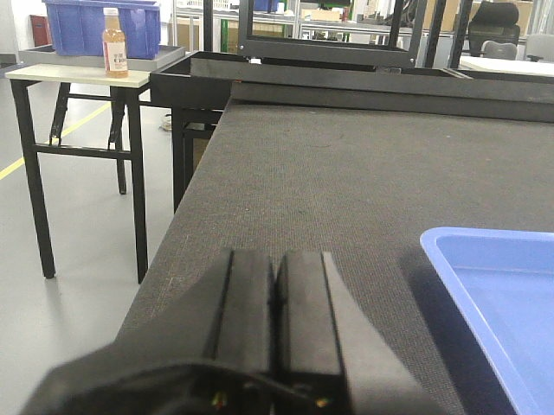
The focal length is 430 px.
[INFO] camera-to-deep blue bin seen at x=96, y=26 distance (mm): 1273
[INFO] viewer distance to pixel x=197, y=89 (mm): 1168
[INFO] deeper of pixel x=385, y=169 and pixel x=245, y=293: pixel x=385, y=169
